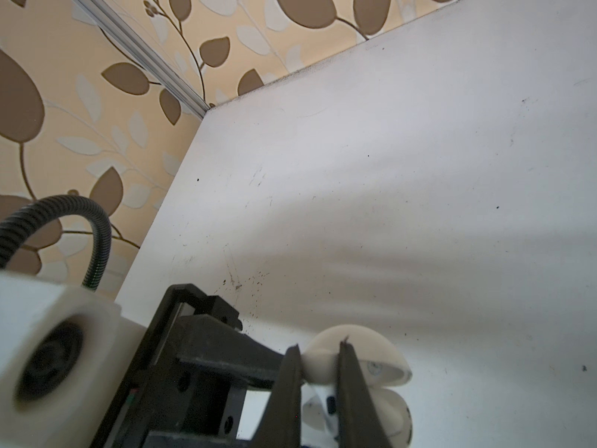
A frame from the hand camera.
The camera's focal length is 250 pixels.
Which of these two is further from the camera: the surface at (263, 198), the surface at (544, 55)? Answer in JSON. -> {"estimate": "surface at (263, 198)"}
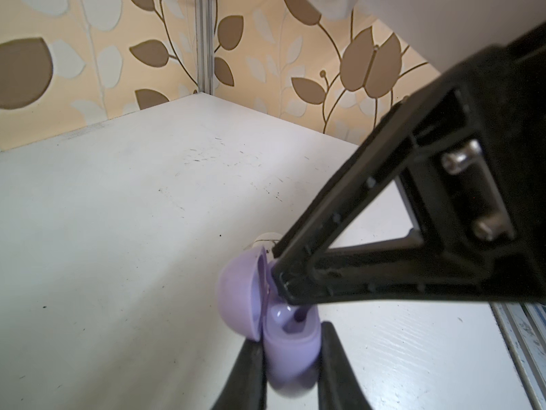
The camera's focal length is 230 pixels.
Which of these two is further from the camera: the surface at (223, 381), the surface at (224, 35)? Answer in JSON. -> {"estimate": "surface at (224, 35)"}
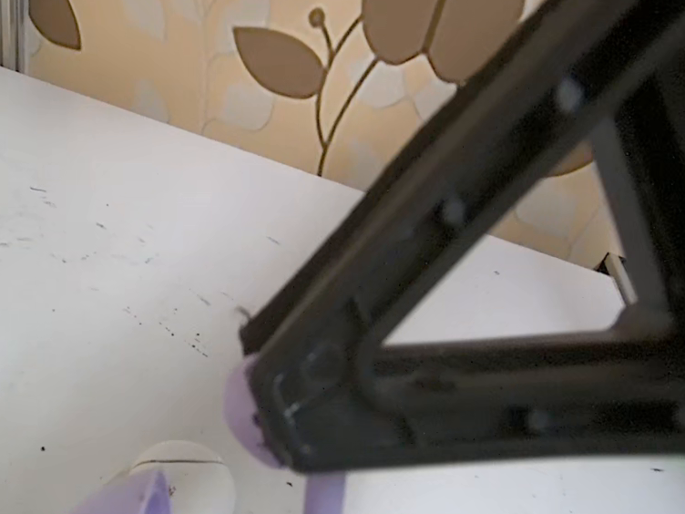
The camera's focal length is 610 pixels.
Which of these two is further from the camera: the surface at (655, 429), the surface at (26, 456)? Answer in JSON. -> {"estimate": "surface at (26, 456)"}
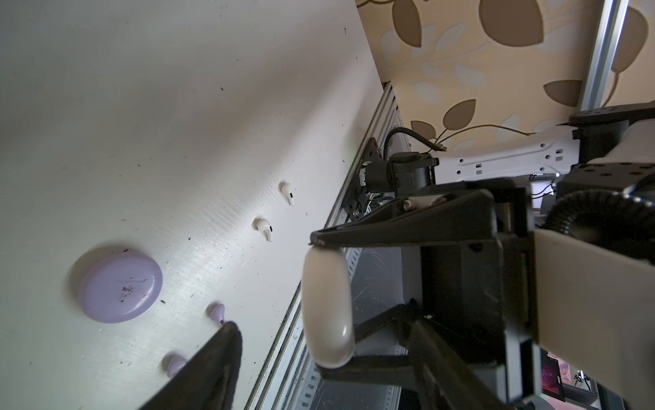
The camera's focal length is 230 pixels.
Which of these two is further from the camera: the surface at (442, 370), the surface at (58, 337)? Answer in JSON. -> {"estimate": "surface at (58, 337)"}
